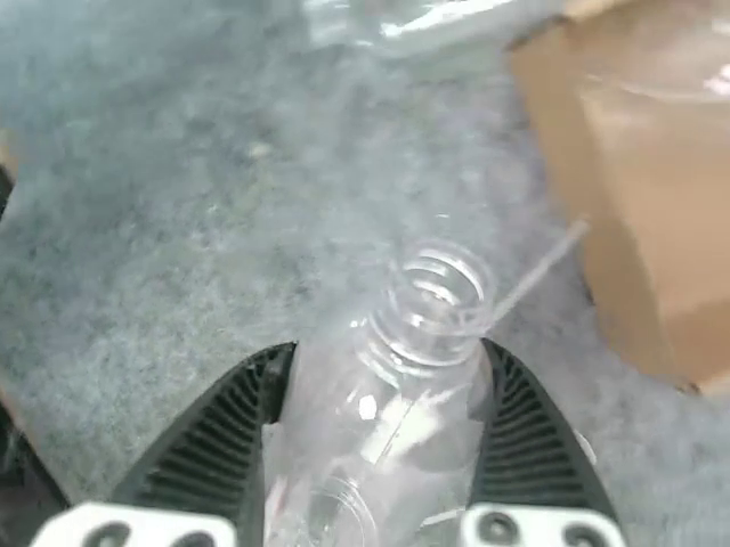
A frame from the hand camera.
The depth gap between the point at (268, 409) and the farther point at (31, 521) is 11.0 cm.
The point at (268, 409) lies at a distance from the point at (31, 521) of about 18.5 cm.
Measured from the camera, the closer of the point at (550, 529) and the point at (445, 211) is the point at (550, 529).
